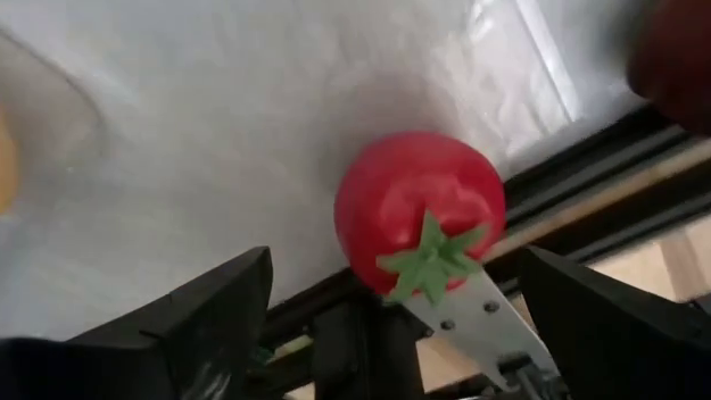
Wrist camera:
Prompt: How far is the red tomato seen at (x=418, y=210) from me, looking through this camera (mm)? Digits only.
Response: 132

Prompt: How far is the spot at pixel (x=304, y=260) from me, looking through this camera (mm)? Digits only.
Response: 234

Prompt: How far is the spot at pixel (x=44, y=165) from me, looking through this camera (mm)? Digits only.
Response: 180

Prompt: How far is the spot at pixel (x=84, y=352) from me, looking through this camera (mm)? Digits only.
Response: 44

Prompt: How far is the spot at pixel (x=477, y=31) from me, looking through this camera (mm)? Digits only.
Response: 152

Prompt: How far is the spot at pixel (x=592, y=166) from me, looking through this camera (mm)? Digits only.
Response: 184

